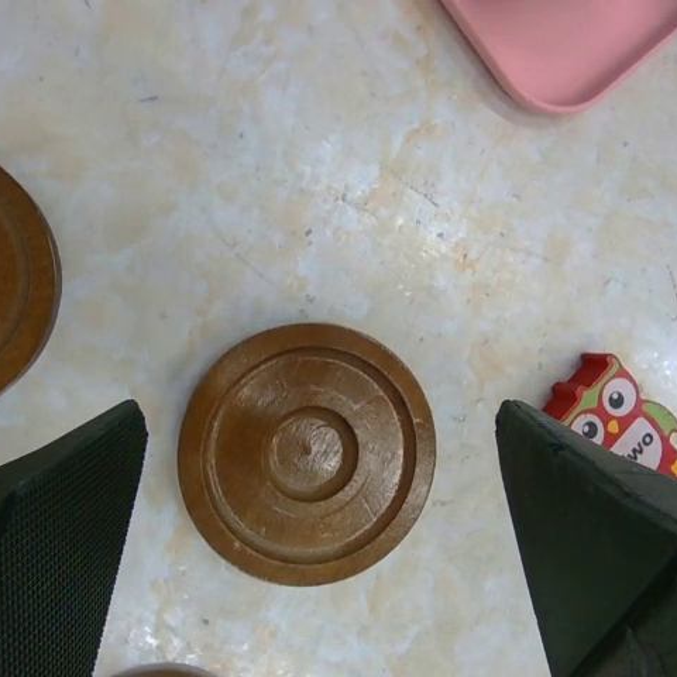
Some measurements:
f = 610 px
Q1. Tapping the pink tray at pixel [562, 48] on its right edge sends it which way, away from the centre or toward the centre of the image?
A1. toward the centre

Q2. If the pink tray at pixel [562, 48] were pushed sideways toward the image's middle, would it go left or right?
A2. left

